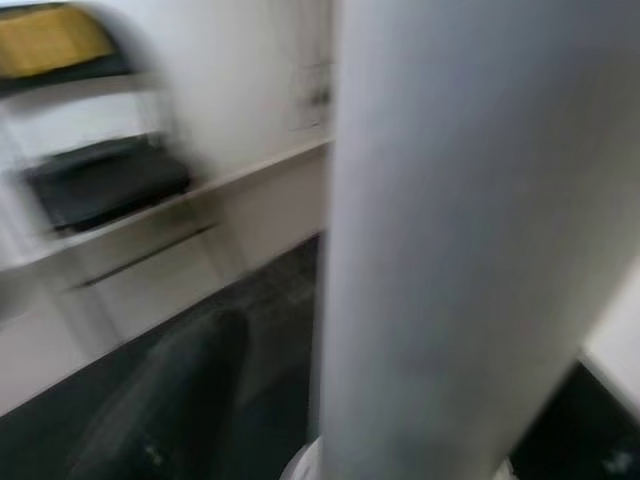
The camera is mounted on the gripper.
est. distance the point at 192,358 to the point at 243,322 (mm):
16
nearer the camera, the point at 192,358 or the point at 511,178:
point at 511,178
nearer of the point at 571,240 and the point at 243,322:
point at 571,240
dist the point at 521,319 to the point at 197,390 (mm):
52
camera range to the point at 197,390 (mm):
68
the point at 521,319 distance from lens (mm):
52
